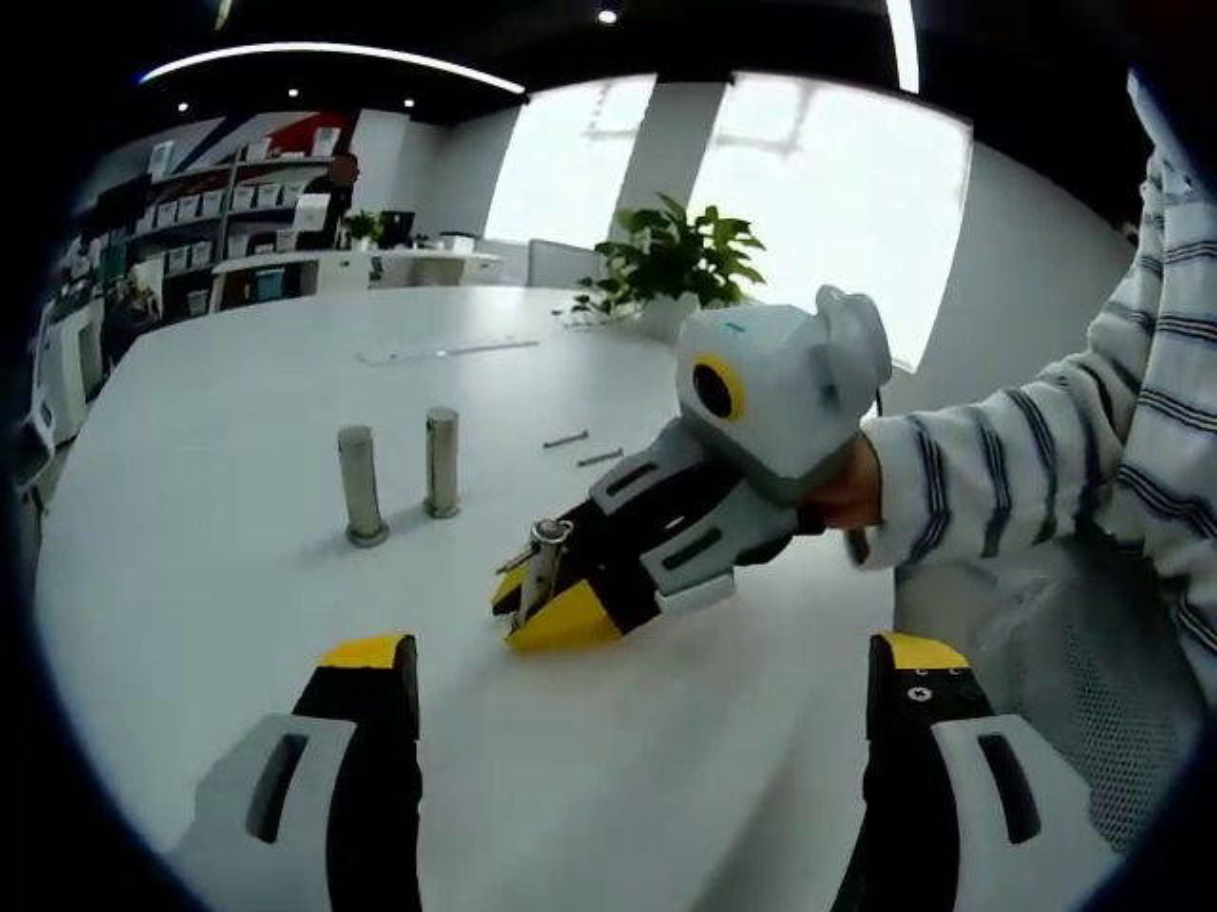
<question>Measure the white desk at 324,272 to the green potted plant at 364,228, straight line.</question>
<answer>66.1cm</answer>
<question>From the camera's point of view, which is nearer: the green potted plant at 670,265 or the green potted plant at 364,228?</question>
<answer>the green potted plant at 670,265</answer>
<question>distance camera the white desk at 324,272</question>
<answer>187.1cm</answer>
